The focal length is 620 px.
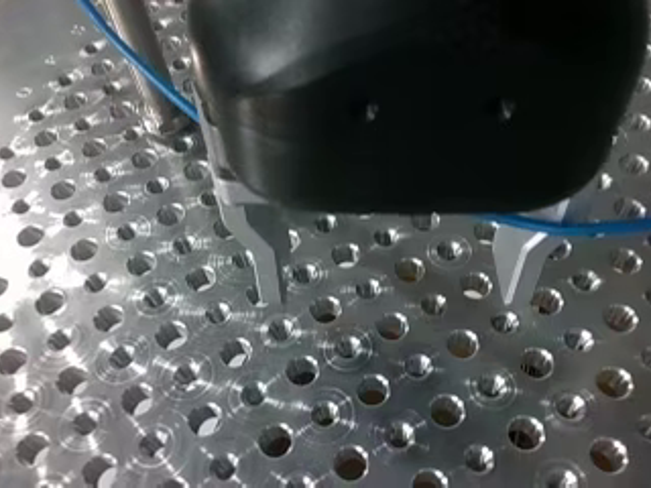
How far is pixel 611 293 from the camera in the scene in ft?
0.573

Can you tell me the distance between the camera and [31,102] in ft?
0.800

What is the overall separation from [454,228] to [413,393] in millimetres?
56

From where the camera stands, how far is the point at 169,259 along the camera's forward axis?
0.641ft

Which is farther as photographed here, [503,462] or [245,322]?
[245,322]

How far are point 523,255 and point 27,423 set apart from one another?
0.137 meters

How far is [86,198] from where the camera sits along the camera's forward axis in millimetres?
213

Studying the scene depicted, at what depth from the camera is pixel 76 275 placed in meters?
0.195

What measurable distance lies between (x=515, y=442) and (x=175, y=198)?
5.14 inches

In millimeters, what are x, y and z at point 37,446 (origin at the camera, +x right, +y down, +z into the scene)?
(-75, 53, 164)

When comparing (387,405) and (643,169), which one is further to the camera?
(643,169)

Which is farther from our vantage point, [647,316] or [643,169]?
[643,169]

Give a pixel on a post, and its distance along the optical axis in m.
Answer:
(137, 29), 0.195 m

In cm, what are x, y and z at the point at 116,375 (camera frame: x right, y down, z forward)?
(-5.8, 3.7, 17.4)

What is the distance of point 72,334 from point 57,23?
0.510 ft

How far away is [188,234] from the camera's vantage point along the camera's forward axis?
200 mm

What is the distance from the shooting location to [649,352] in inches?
6.47

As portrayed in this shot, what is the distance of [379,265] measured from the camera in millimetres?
187
